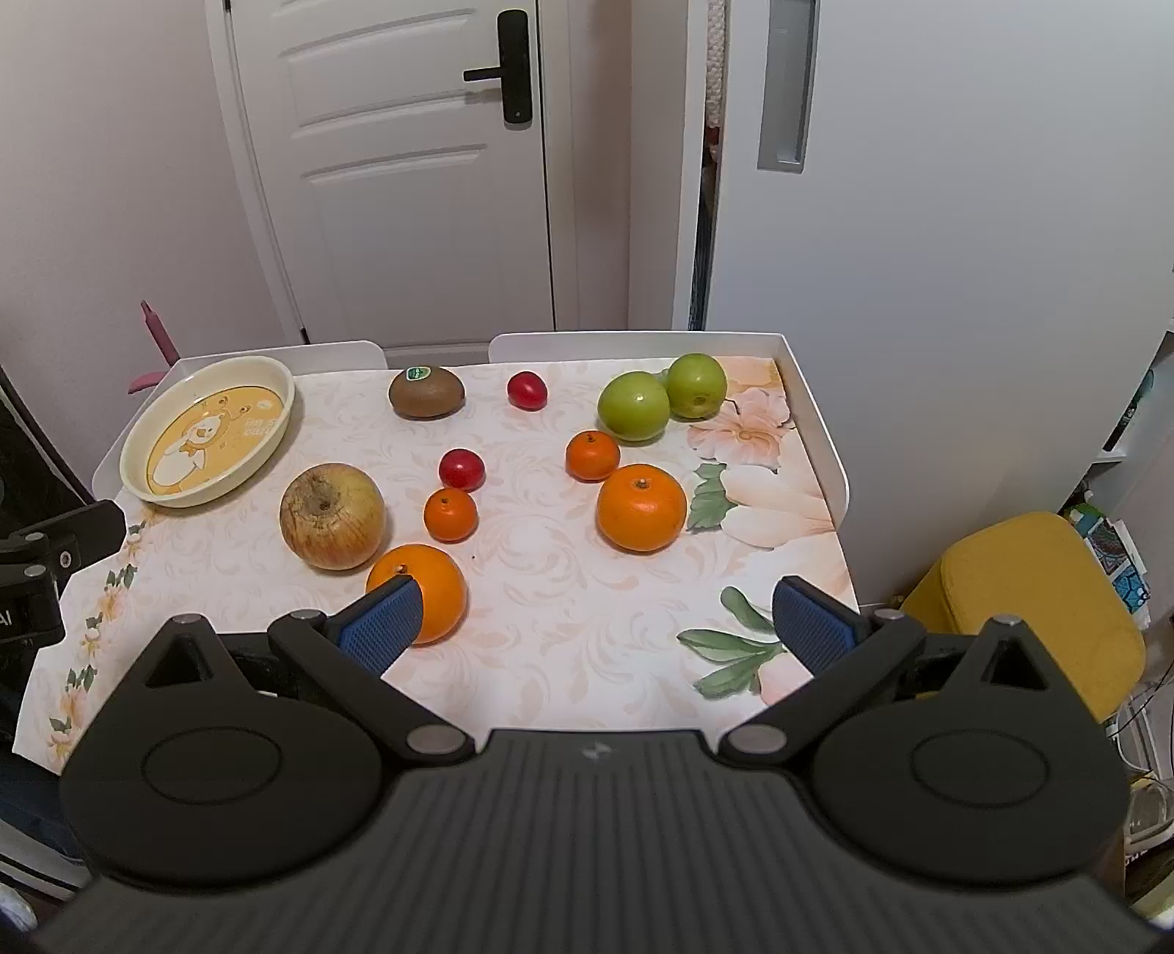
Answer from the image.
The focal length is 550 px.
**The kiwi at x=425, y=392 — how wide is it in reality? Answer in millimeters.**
43 mm.

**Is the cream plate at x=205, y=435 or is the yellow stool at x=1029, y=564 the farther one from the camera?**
The yellow stool.

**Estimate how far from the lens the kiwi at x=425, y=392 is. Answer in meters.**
0.428 m.

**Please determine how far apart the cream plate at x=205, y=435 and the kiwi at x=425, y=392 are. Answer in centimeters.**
23.8 cm.

